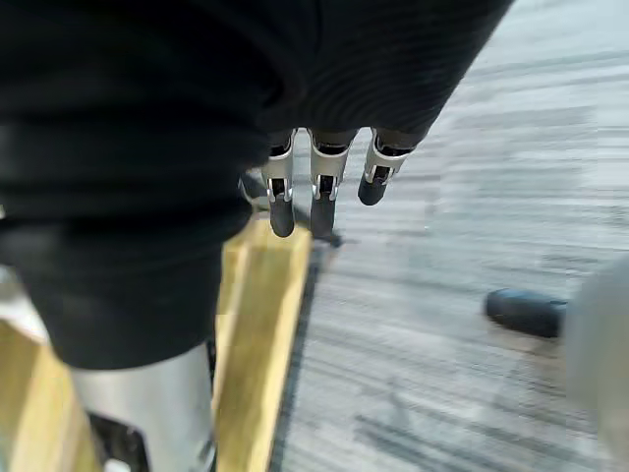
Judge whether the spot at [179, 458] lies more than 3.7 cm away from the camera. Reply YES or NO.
YES.

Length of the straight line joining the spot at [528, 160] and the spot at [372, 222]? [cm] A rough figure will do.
Roughly 28 cm.

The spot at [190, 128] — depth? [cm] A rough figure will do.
Roughly 5 cm.

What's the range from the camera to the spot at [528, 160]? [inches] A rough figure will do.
Roughly 20 in.

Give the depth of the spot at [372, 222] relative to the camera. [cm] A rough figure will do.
Roughly 62 cm.

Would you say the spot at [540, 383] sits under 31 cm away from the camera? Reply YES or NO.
NO.

